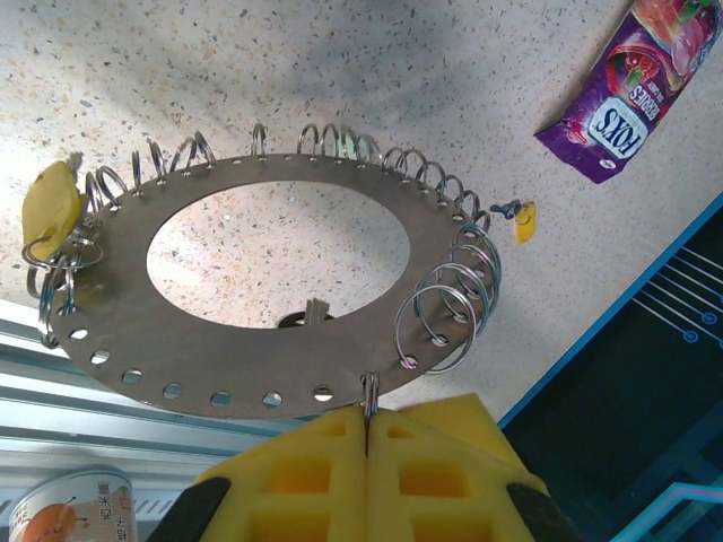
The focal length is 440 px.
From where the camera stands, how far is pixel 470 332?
14.1cm

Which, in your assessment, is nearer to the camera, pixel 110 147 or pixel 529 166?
pixel 110 147

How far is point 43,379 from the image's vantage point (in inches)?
10.18

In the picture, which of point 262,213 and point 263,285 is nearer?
point 262,213

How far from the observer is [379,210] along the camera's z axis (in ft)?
1.040

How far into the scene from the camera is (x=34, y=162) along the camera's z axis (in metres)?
0.195

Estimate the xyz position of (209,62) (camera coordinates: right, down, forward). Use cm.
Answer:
(-7.3, -9.9, 20.9)

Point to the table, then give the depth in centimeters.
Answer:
(340, 68), 24.3 centimeters

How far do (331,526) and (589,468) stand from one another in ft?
2.416

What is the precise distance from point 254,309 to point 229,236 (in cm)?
6.4

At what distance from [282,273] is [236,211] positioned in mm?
61

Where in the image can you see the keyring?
(226,356)

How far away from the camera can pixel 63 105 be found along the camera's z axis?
190 mm

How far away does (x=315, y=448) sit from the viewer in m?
0.072

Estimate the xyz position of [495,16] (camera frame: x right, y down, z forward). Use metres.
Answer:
(0.084, -0.160, 0.275)

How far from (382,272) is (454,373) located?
0.225 meters

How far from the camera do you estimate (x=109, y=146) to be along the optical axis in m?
0.207

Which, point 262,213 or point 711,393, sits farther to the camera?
point 711,393

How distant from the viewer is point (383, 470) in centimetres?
6.6
